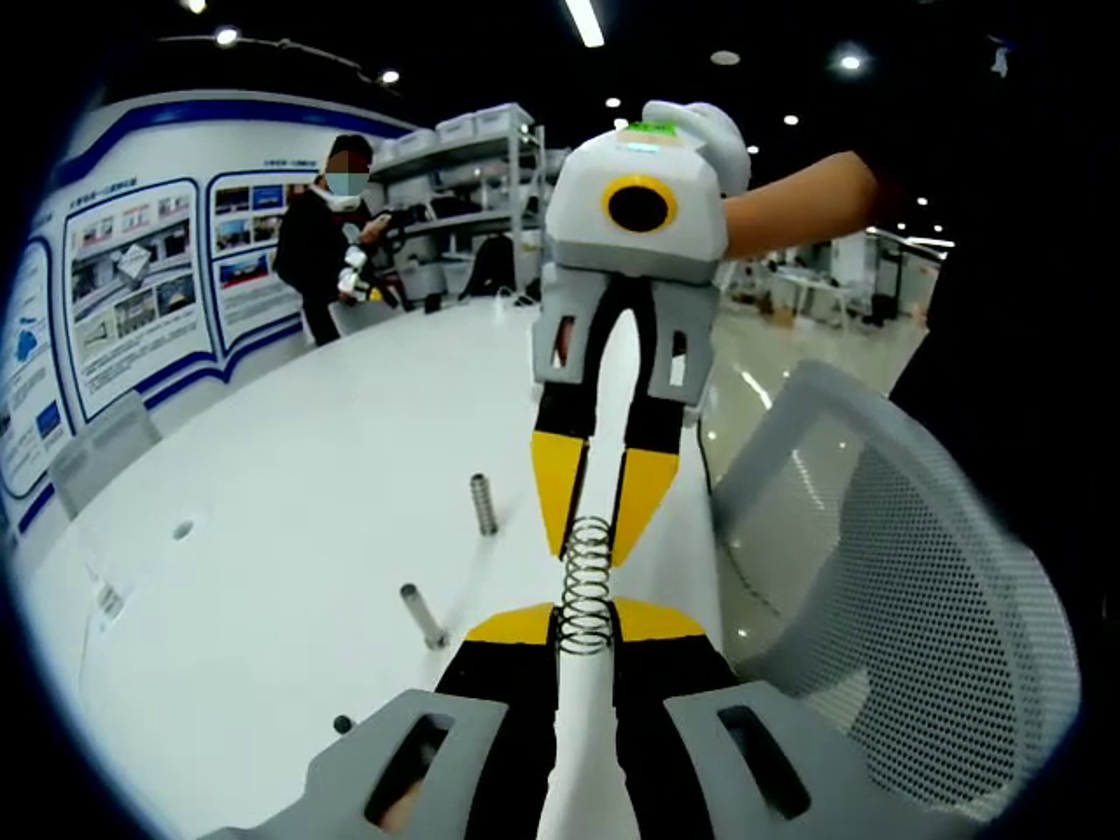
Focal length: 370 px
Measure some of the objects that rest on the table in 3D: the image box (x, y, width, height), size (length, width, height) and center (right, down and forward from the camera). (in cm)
gray metal rod: [399, 583, 49, 66]; [1.5, 0.8, 5.8]; [-8.5, 12.6, 19.7] cm

